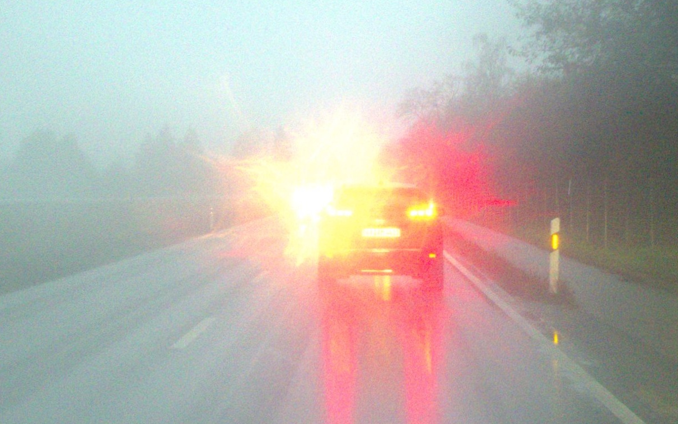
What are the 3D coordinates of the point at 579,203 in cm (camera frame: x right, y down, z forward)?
(337, -12, 2681)

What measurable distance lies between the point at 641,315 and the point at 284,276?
1283cm

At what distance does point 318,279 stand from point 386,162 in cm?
180

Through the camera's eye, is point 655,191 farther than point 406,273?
Yes

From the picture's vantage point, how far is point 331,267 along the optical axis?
25529 millimetres

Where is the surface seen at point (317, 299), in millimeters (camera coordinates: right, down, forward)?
(-287, 1152, 25556)

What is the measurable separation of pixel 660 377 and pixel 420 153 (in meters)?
12.5

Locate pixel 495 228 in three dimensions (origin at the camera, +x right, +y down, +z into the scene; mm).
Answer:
(2087, 225, 25563)

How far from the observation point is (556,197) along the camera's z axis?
2689 cm

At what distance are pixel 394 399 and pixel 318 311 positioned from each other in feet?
5.02

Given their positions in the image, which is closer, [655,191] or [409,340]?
[409,340]

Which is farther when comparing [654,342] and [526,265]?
[526,265]

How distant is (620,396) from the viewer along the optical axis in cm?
1367

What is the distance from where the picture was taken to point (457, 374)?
25.6m

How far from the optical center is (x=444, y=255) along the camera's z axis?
25.5m

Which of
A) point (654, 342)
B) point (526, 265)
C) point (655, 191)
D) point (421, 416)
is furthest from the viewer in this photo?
point (655, 191)

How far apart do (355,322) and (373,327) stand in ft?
0.96

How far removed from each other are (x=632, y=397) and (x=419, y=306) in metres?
12.1

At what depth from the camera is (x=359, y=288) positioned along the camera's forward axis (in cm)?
2552

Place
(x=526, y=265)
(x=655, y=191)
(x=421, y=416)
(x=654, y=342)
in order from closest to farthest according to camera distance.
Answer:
(x=654, y=342)
(x=421, y=416)
(x=526, y=265)
(x=655, y=191)

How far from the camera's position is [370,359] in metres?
25.4

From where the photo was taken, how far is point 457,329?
83.3 ft

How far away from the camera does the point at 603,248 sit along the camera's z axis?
26912 millimetres
